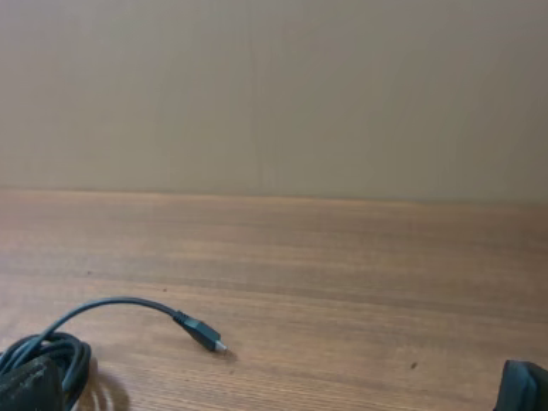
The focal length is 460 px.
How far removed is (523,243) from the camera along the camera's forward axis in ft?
1.612

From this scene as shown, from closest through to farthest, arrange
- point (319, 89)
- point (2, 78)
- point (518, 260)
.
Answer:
point (518, 260) < point (319, 89) < point (2, 78)

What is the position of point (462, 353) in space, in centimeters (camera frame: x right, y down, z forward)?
(14.7, 11.6, 35.1)

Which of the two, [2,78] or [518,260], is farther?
[2,78]

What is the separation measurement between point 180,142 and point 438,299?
1.381ft

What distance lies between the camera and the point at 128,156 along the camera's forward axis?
0.701 m

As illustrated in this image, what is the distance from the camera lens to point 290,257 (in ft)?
1.663

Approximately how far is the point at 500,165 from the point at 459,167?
0.049 meters

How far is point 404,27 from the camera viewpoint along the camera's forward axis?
53.0 cm

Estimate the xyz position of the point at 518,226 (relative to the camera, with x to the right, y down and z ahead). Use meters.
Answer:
(0.286, 0.024, 0.525)

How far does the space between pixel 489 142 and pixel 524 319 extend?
0.256 meters

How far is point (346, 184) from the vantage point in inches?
24.86

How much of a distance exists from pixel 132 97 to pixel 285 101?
223 mm

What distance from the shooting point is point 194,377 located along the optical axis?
35.2 cm

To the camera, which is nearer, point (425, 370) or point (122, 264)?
point (425, 370)

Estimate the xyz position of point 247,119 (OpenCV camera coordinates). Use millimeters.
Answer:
(-36, -116, 628)

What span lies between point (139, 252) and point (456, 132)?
16.21 inches

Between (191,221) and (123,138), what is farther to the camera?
(123,138)

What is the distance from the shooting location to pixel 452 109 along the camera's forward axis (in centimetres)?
55.4

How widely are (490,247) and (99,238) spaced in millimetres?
465

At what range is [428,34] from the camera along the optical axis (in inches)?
20.73

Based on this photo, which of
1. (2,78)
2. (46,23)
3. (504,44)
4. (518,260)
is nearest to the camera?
(518,260)

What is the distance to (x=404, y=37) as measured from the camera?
1.754ft
